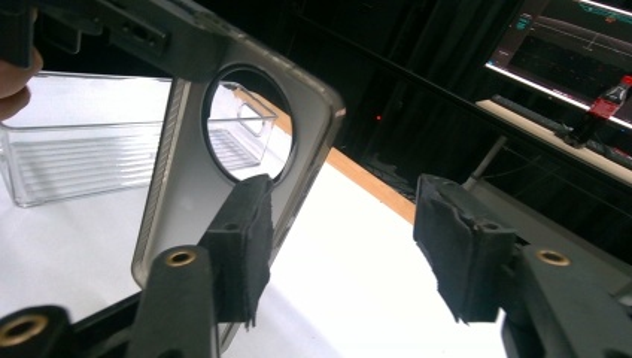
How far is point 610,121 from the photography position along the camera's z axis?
4.216ft

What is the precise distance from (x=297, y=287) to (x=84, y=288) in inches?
6.31

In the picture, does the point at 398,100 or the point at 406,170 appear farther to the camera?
the point at 406,170

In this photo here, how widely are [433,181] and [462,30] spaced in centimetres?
210.1

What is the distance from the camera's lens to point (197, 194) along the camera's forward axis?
0.15 m

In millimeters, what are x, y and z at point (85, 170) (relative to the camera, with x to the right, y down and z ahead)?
(-221, -8, 310)

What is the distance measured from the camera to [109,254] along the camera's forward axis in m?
0.25

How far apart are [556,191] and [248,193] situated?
2.01 meters

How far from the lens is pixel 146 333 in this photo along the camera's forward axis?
4.5 centimetres

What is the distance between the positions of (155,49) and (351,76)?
149.9cm

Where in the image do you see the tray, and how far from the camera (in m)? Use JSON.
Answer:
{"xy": [76, 157], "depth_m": 0.320}

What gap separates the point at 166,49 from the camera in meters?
0.12

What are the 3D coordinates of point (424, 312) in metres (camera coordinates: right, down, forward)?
(0.108, 0.133, 0.320)

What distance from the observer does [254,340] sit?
0.772 feet

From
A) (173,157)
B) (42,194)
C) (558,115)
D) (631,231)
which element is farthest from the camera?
(631,231)

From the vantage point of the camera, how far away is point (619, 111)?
1265 millimetres

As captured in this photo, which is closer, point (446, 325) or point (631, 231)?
point (446, 325)

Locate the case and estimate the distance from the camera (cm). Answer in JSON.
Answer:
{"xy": [185, 185], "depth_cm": 15.3}

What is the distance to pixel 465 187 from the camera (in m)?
1.62
